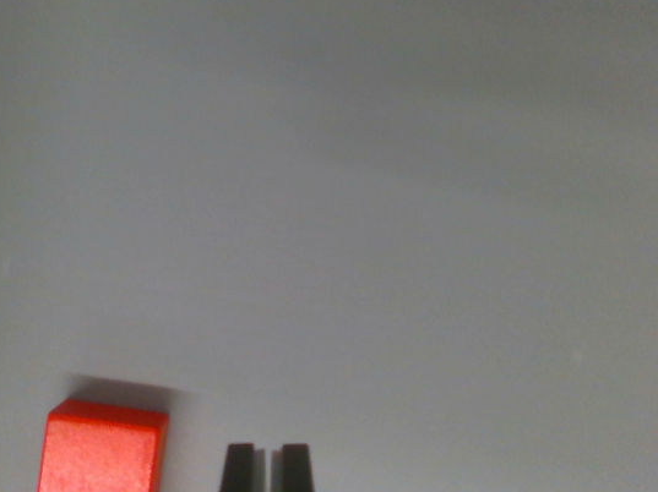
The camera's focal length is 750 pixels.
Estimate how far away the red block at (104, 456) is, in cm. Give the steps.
Real size: about 4.5 cm
Edges: (44, 449), (161, 464)
Apparent size = sqrt((161 - 44)^2 + (464 - 449)^2) = 118 px
Depth = focal length * real size / apparent size = 750 * 4.5 / 118 = 28.6 cm
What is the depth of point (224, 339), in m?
0.306
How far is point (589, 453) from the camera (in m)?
0.303
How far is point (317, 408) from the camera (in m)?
0.306
